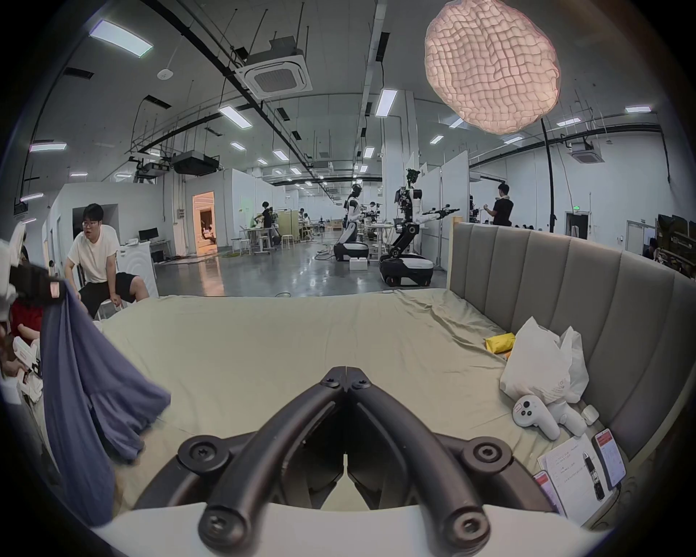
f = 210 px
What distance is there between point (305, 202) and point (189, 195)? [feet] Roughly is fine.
14
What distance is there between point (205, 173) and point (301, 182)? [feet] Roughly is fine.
11
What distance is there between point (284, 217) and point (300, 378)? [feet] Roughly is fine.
21
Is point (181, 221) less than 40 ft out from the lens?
Yep
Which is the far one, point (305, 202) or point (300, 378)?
point (305, 202)
